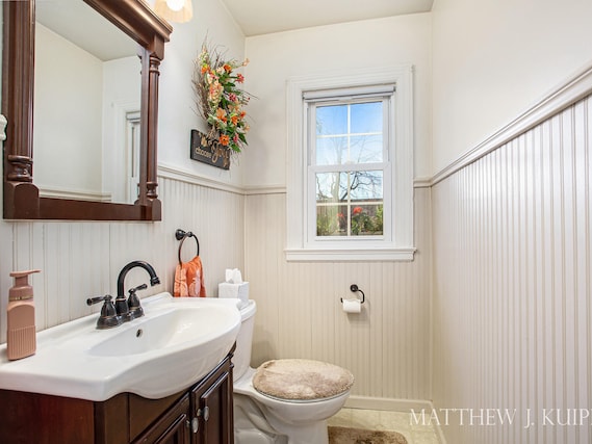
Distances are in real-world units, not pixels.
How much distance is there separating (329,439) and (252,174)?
1.75 m

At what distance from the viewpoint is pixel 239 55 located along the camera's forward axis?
2.13 metres

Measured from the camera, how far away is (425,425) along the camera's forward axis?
182cm

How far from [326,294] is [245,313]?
70 centimetres

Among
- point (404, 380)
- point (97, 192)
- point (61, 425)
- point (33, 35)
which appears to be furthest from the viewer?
point (404, 380)

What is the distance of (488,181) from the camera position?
1.07 meters

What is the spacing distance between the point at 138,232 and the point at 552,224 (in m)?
1.35

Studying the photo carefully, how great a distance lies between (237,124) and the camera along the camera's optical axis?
1.80 meters

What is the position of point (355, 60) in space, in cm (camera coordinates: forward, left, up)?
(203, -41, 110)

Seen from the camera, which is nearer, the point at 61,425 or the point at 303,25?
the point at 61,425

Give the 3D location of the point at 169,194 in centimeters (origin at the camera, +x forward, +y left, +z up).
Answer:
(139, 59, 13)

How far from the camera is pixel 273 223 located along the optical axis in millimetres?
2161

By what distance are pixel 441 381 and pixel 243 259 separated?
1452 mm

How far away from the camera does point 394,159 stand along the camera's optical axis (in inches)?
79.7

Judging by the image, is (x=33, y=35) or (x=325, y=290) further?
(x=325, y=290)

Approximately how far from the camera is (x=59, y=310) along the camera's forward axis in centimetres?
90

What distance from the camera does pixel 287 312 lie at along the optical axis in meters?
2.12

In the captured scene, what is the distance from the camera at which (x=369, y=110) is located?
6.95 ft

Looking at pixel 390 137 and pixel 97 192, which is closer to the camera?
pixel 97 192

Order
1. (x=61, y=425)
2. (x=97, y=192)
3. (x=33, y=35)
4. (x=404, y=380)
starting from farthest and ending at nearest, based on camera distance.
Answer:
(x=404, y=380) → (x=97, y=192) → (x=33, y=35) → (x=61, y=425)

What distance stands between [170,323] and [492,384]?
3.85 ft

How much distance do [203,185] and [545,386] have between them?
5.25 ft

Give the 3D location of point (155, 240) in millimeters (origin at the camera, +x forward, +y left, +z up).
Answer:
(1299, 607, -80)
